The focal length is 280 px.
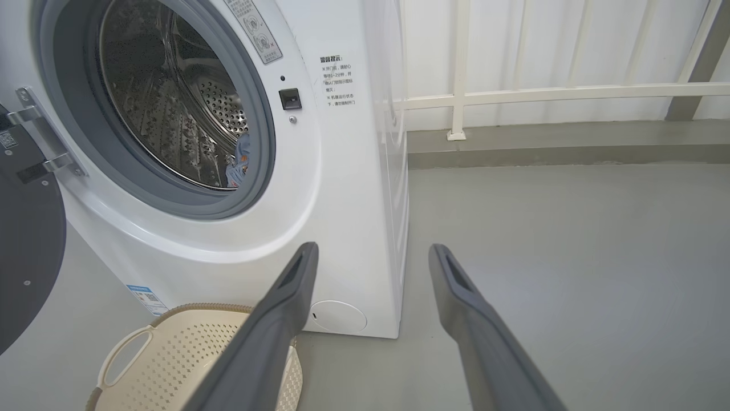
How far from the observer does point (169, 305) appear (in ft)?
1.91

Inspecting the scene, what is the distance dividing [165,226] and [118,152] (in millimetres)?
132

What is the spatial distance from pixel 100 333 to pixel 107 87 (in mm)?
581

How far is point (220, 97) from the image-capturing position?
0.65 meters

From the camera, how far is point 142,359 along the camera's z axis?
449mm

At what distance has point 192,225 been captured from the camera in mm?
454

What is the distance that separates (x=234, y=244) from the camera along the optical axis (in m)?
0.46

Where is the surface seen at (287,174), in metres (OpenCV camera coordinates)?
(-0.101, -0.038, 0.370)

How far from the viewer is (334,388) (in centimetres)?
47.6

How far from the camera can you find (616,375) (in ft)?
1.42

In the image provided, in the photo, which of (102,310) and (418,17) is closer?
(102,310)

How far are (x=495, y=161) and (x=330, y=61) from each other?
3.311 feet

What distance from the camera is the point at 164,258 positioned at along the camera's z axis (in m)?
0.48

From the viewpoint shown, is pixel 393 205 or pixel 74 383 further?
pixel 74 383

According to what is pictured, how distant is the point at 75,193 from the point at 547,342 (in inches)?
32.97

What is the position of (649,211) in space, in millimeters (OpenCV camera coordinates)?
(804, 21, 760)

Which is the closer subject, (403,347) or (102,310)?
(403,347)

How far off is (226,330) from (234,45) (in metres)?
0.48

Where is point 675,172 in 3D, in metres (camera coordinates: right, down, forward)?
(1.077, -0.110, 0.921)

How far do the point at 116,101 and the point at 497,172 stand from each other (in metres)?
1.11

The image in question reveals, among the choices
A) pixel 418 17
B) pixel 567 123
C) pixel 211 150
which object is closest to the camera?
pixel 211 150

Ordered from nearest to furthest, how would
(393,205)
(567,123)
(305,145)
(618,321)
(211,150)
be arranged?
1. (305,145)
2. (393,205)
3. (618,321)
4. (211,150)
5. (567,123)

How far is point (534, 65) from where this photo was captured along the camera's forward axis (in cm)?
100.3
